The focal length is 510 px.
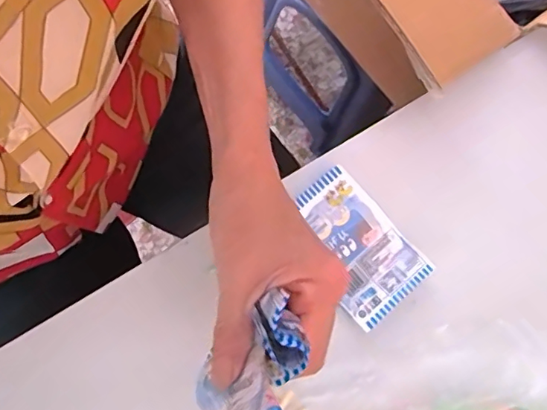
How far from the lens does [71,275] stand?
58.5 cm

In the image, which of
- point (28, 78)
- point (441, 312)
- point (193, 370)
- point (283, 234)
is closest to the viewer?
point (28, 78)

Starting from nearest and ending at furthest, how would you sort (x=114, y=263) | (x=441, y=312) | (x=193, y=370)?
(x=193, y=370)
(x=441, y=312)
(x=114, y=263)

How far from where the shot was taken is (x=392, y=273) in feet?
1.27

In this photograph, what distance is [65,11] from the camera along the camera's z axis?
0.23 meters

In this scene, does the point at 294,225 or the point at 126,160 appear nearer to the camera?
the point at 294,225

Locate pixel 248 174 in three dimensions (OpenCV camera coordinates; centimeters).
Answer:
(-1.4, -1.7, 28.1)

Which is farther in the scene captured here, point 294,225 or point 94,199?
point 94,199

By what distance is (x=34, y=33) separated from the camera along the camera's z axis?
0.744 ft

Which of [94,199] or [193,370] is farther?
[94,199]

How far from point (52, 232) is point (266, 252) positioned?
0.762 ft

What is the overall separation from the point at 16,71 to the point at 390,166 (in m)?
0.30

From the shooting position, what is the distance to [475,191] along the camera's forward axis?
1.447 feet

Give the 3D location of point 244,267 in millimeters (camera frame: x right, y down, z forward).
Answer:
(-16, 32, 269)

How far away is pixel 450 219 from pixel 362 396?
6.36 inches

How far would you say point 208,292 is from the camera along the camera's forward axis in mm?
376

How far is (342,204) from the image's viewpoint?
39.5cm

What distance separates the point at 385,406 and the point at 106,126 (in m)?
0.28

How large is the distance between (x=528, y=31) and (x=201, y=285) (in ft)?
1.11

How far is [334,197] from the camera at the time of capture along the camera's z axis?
39.7cm

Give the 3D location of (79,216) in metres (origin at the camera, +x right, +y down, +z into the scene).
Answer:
(-0.161, 0.009, 0.419)

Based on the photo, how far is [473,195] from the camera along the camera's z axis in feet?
1.44

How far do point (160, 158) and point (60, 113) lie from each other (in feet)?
1.07
